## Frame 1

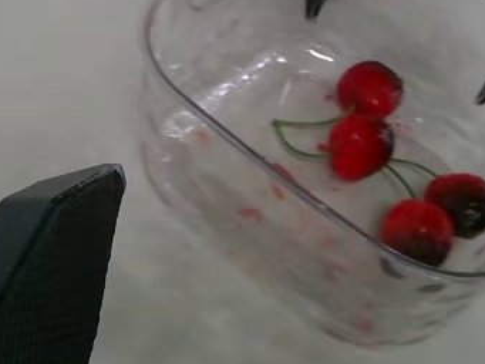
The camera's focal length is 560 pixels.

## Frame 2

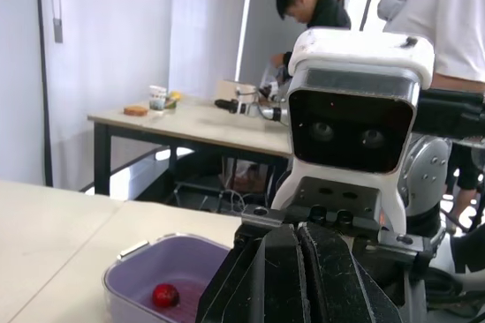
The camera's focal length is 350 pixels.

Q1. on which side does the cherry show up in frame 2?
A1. Left

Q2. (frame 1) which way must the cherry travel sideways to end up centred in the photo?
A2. Left

